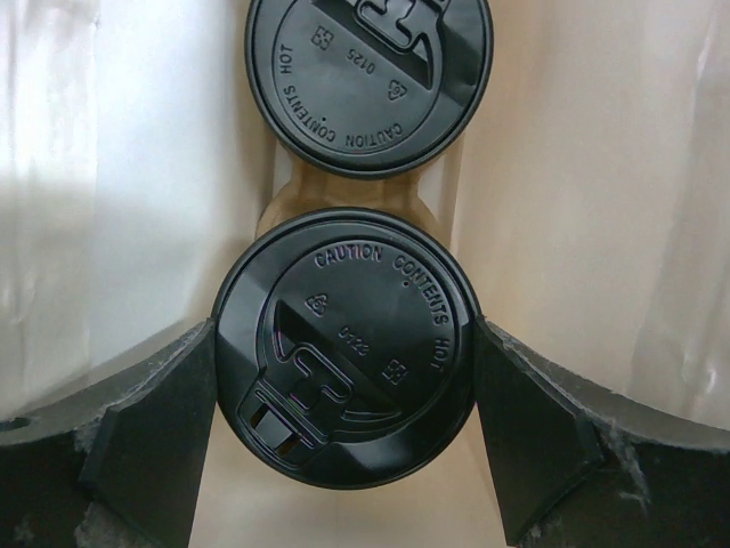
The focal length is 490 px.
### From this vantage point, how far off is pixel (267, 284) (millimeters)? Answer in JSON.
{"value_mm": 145}

### Compare the depth of pixel (374, 462) and pixel (152, 418). Which is farther? Answer in JSON.
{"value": "pixel (374, 462)"}

### I want to know how far pixel (467, 388) is from the camera. (Unit: millimeters) Answer in JSON.
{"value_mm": 147}

### Roughly how far is pixel (467, 388) from pixel (358, 250) in the actual scene (millimeters)? Answer in JSON.
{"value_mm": 52}

### depth of pixel (170, 526)
(Unit: millimeters) Answer in JSON.
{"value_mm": 103}

### How far away does pixel (347, 257) sit from the point where this was shot (millimeters)? Answer in JSON.
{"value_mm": 145}

### Give the depth of pixel (358, 250) relative to the camera. (Unit: millimeters) Answer in JSON.
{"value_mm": 145}

